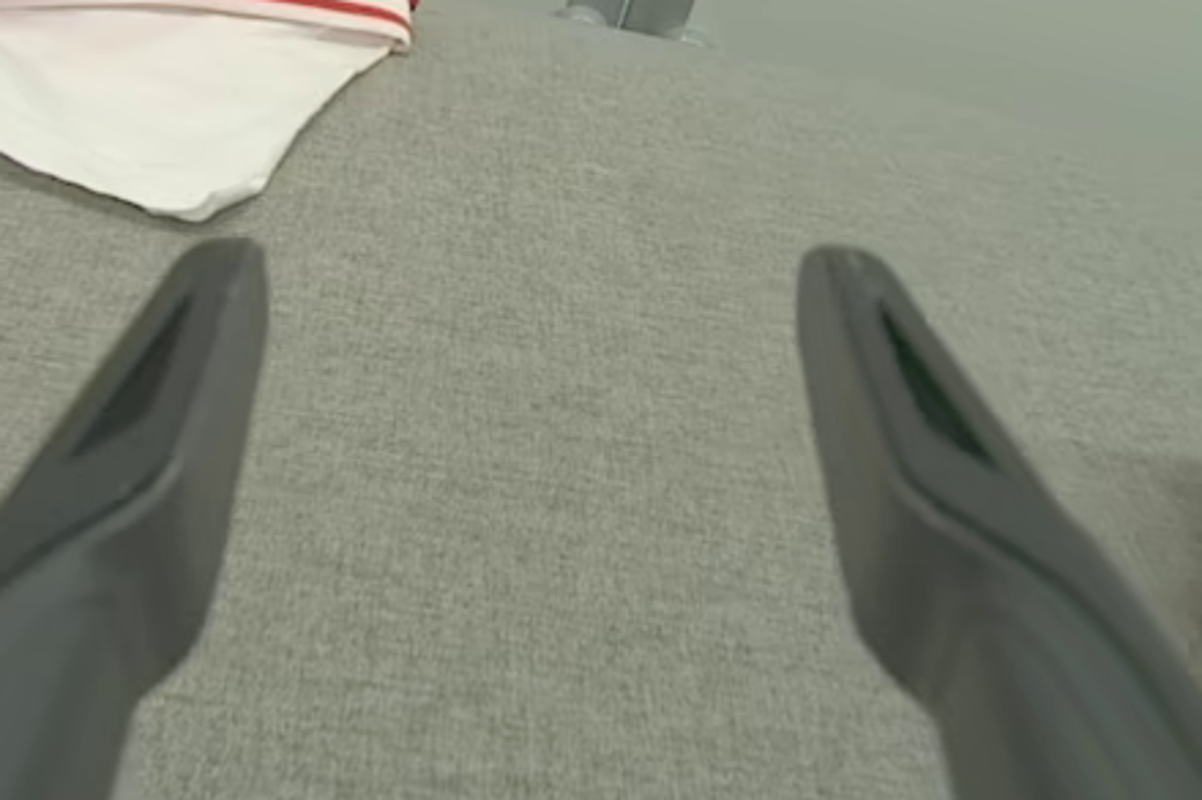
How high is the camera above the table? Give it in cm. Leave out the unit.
18.7

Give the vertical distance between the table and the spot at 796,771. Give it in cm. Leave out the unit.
0.0

